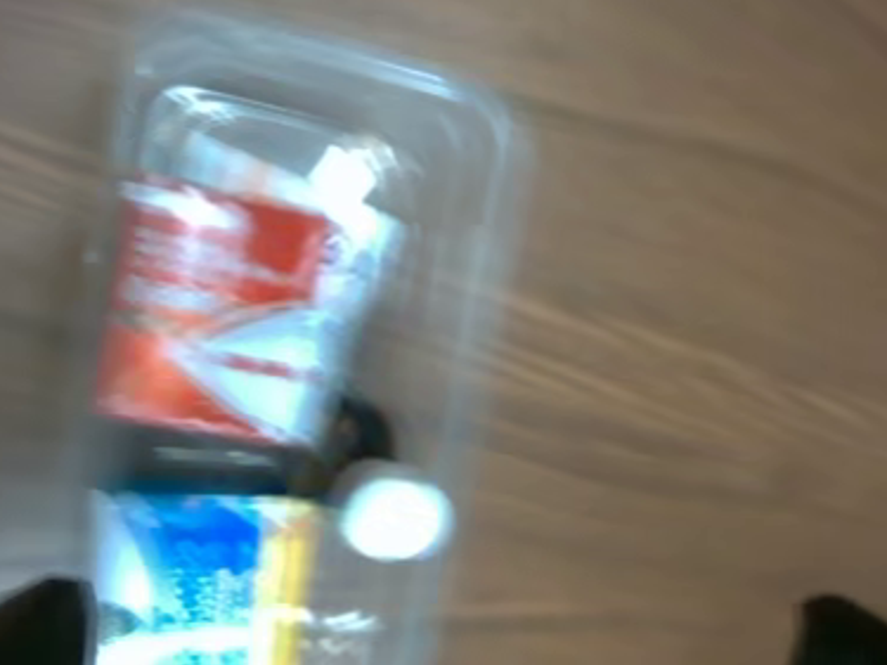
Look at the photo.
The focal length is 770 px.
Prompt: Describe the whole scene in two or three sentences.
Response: A clear plastic container sits on the left of a brown wood-grain surface, holding colourful packets and a few other items, including a round white one and something black. The right side of the surface is mostly empty. The picture is blurry, and dark gripper tips show at the lower left and right edges.

Prompt: How far is the container at (493,183) from the end of the gripper fingers? Answer in centimetres. Round it.
Response: 31

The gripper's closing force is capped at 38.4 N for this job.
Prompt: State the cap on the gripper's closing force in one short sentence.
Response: The closing force is capped at 38.4 N.

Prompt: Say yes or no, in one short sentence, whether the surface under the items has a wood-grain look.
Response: Yes, the surface has a brown wood-grain look.

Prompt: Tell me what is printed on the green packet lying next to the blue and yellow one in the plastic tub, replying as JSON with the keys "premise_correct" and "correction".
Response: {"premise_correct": false, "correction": "The packet beside the blue and yellow one is red and white, not green, and its print is too blurry to read."}

